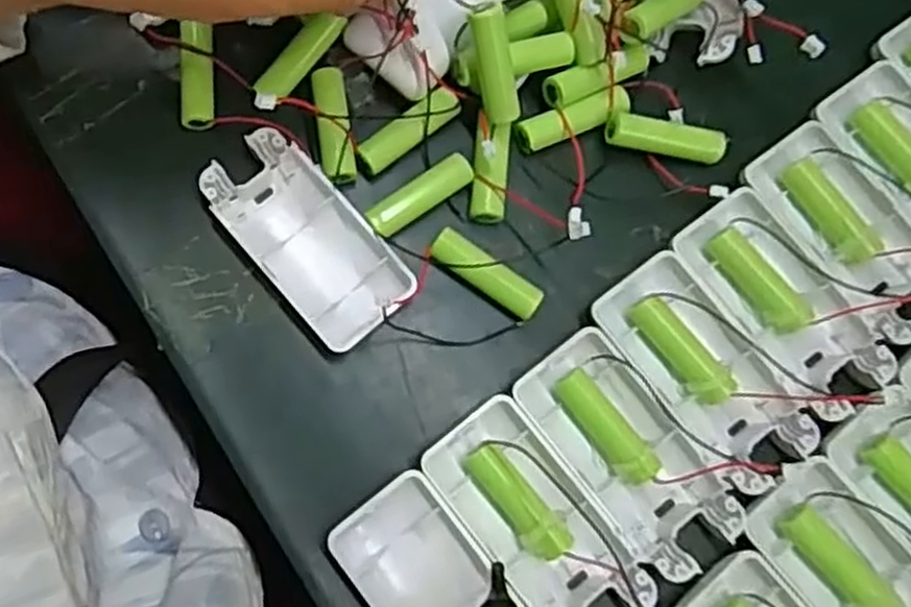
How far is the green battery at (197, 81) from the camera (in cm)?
36.2
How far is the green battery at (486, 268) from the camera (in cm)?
34.8
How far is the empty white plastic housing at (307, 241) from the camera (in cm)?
34.8
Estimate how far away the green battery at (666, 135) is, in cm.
35.9
